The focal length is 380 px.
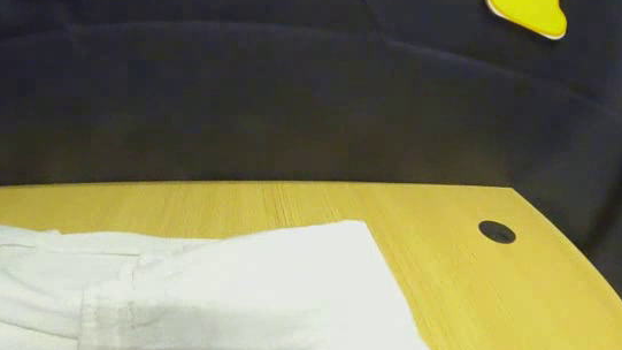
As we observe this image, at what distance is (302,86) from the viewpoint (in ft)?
1.392

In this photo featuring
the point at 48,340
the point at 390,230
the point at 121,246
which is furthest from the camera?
the point at 390,230

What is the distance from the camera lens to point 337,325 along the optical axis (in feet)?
0.827

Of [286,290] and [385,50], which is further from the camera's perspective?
[385,50]

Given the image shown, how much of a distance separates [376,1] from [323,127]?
0.192 meters

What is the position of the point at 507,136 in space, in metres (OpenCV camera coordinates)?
(0.323, -0.080, 0.532)

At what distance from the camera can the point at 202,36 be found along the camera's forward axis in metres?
0.362

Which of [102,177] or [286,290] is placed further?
[102,177]

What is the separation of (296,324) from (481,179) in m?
0.467

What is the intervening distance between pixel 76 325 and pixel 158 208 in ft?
0.706

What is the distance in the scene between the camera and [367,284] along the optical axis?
11.69 inches

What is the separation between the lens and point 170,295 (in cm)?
25.7

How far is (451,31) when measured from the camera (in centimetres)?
41.2

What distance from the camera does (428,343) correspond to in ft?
0.929

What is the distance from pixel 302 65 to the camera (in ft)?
1.339

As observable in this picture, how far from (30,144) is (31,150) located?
0.011m

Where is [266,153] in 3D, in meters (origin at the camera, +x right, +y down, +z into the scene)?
(-0.057, -0.031, 0.474)
